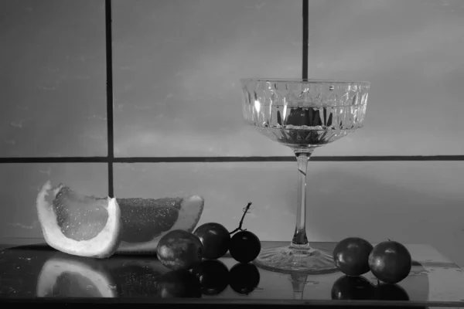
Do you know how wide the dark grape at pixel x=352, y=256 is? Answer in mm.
approx. 27 mm
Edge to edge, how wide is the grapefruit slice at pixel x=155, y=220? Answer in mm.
approx. 41 mm
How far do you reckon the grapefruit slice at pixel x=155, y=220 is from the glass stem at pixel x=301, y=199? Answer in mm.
approx. 117 mm
